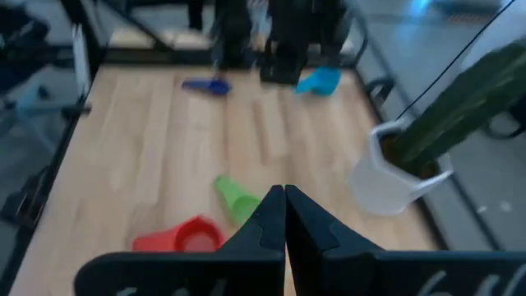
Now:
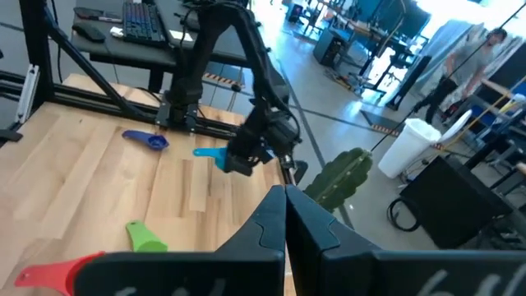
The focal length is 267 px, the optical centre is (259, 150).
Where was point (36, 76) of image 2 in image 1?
[82, 40]
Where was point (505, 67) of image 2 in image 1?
out of view
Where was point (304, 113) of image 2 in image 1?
[365, 20]
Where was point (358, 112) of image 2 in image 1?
[429, 1]
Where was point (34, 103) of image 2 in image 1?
[90, 70]
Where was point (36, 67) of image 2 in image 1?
[79, 28]
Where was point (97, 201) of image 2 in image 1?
[178, 161]
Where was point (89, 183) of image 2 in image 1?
[165, 144]
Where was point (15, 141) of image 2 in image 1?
[86, 112]
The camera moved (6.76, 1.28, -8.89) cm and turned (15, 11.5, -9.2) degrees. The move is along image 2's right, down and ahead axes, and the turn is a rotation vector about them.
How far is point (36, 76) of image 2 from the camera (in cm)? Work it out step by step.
Same point in image 1: (82, 40)
Lens distortion: small
With the camera's turn undone = (82, 40) rotated by (-15, -11.5, 9.2) degrees = (31, 72)
Parallax in x = 31 − 36 = -5 px, too small to triangulate
Estimated depth ≈ 68.0 cm
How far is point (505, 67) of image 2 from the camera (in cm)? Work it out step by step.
Same point in image 1: out of view, so can't triangulate
Estimated depth ≈ 389.5 cm
